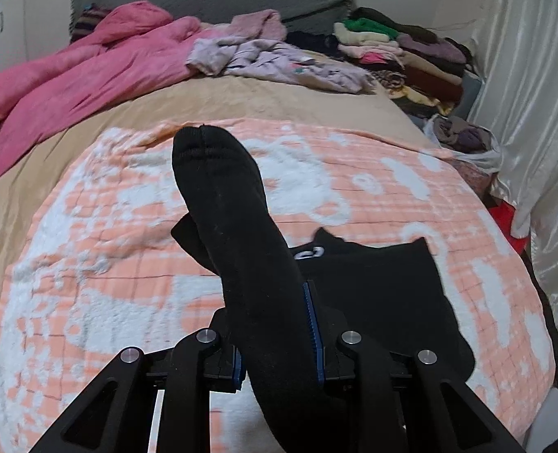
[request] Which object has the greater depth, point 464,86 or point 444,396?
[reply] Point 464,86.
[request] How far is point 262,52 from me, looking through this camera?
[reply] 80.1 cm.
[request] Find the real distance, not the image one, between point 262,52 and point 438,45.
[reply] 140.2 cm.
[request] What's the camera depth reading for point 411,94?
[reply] 130.3 cm.
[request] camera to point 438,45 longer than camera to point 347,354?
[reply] Yes.
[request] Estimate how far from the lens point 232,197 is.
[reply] 12.2 cm.
